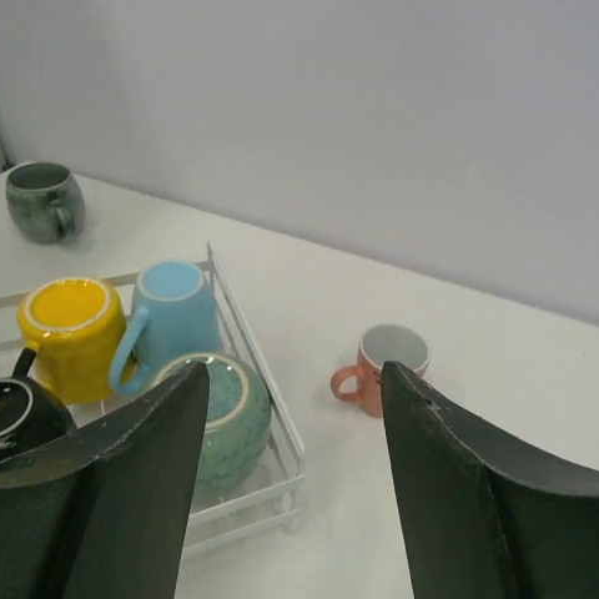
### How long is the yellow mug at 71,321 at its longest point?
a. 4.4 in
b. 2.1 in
a

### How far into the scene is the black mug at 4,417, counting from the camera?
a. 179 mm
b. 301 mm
b

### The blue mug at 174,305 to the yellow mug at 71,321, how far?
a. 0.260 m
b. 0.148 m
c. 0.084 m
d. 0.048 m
c

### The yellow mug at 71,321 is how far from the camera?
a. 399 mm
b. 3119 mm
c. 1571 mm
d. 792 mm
a

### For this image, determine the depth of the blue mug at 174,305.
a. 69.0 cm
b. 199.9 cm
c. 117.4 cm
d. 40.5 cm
d

